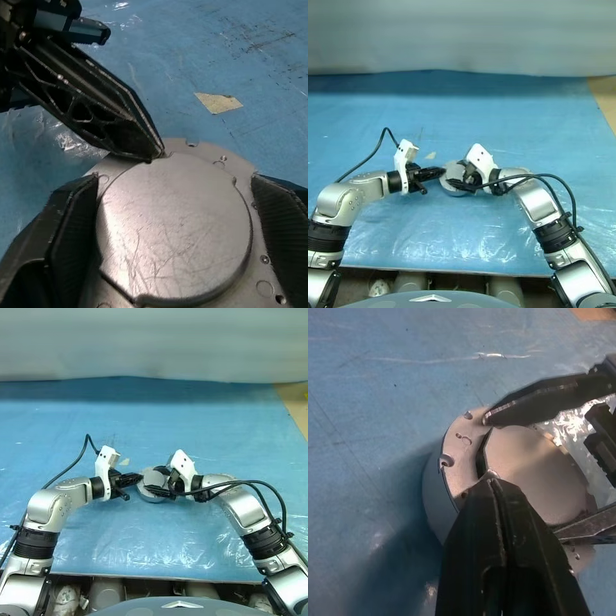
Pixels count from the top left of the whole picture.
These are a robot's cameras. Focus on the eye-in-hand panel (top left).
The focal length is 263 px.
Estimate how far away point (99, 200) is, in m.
0.10
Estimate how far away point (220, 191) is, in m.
0.10
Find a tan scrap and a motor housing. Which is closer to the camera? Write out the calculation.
Tan scrap: pixel (217, 102), depth ≈ 19.1 cm
Motor housing: pixel (214, 163), depth ≈ 11.1 cm
Compare the depths: 11.1 < 19.1
Closer to the camera: motor housing
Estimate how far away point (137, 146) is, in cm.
10.9
